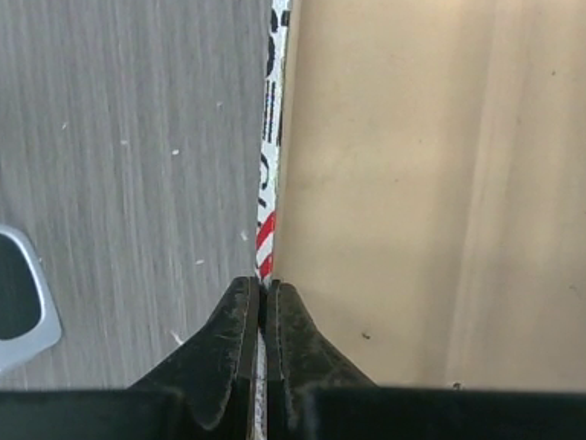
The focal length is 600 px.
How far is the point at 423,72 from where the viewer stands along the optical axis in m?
0.162

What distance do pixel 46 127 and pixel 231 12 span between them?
0.110m

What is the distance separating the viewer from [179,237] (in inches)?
9.18

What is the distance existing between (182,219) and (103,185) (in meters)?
0.044

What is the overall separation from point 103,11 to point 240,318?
6.62 inches

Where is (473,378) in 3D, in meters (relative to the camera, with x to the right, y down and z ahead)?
(0.050, 0.044, 0.169)

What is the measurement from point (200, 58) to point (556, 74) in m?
0.117

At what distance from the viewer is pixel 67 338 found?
0.924 feet

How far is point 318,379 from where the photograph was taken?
0.281 ft

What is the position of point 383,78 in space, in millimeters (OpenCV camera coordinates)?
(24, -38, 162)

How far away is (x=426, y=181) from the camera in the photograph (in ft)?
0.546

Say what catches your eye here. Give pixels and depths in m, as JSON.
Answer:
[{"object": "open flag-patterned case", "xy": [496, 147], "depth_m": 0.162}]

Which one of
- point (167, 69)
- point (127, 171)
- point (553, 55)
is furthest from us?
point (127, 171)

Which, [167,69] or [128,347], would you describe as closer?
[167,69]

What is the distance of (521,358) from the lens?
0.533 feet

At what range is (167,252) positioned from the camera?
238 millimetres

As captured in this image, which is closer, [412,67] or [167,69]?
[412,67]

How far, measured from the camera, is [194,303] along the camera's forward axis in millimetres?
235
